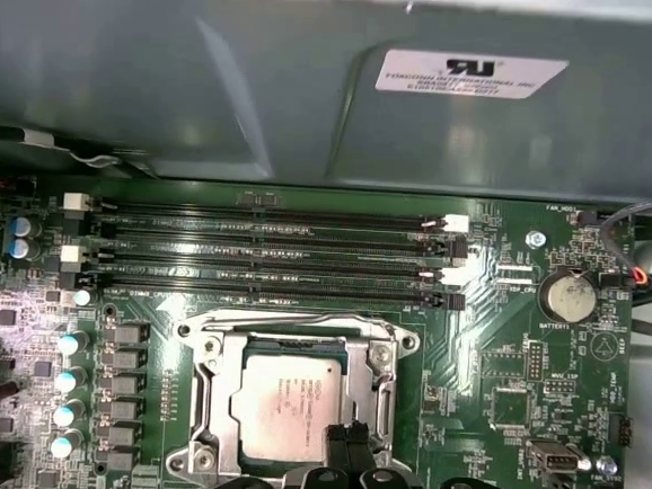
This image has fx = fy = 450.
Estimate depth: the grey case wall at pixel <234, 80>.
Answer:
Depth: 9.2 centimetres.
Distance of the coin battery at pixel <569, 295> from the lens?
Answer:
It's roughly 18.7 centimetres from the lens.
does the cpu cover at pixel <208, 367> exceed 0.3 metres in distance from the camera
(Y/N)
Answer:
N
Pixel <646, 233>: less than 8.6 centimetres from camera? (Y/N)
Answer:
N
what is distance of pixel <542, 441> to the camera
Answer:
That's 18.9 centimetres.
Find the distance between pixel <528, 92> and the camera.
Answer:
8.9 centimetres from the camera.
